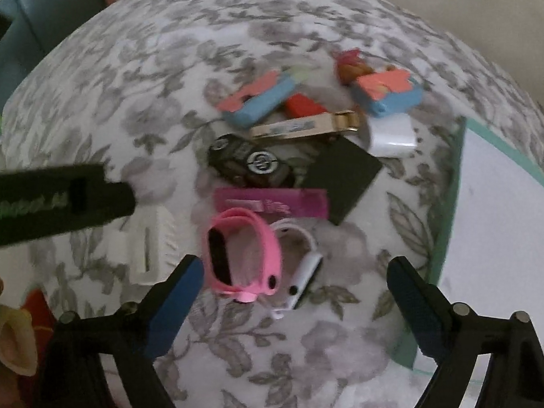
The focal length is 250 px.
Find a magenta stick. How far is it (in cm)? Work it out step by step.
Location: (272, 201)
Edge pixels: (270, 213), (271, 188)
Apparent size = √((271 - 270)² + (213 - 188)²) = 25 px
Actual size ≈ 1.6 cm
Depth = focal length × actual size / apparent size = 250 × 1.6 / 25 = 16.0 cm
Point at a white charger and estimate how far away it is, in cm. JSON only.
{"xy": [392, 135], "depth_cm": 18.4}
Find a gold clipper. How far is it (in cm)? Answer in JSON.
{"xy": [305, 126], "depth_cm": 17.8}
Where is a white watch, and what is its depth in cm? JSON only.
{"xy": [300, 266], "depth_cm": 13.6}
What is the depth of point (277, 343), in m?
0.14
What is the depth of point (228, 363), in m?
0.13
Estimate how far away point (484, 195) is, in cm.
19.1
